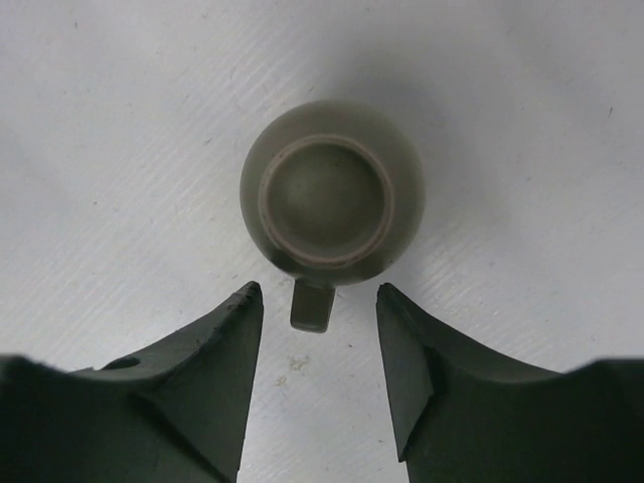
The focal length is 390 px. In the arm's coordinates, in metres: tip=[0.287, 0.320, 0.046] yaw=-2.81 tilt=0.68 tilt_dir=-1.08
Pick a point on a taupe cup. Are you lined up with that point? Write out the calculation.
Taupe cup: pixel (334, 188)
Going straight down, the gripper lands at: (319, 290)
Gap right in the picture ≈ 0.007 m
Gap up in the picture ≈ 0.040 m
Picture right, in the arm's axes = (cos(yaw), sin(yaw)) = (cos(-2.81), sin(-2.81)) = (-0.946, -0.326)
Picture up, in the arm's axes = (-sin(yaw), cos(yaw)) = (0.326, -0.946)
Move = gap right × picture right + gap up × picture up = 0.007 × (-0.946, -0.326) + 0.040 × (0.326, -0.946) = (0.006, -0.040) m
Target = tip + move = (0.287, 0.320) + (0.006, -0.040) = (0.293, 0.280) m
Distance to move = √(0.006² + (-0.040)²) = 0.040 m
Lined up (within 0.02 m)? 0.040 ≥ 0.02, so no
